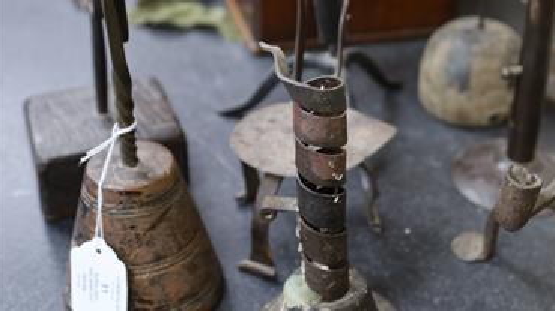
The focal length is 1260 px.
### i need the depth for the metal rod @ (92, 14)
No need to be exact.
About 76 centimeters

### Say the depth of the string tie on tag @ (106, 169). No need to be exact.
About 67 centimeters

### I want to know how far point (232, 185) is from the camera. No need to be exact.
About 83 centimeters

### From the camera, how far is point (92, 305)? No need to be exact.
About 68 centimeters

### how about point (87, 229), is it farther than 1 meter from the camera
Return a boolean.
False

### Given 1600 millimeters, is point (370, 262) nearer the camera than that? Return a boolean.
True

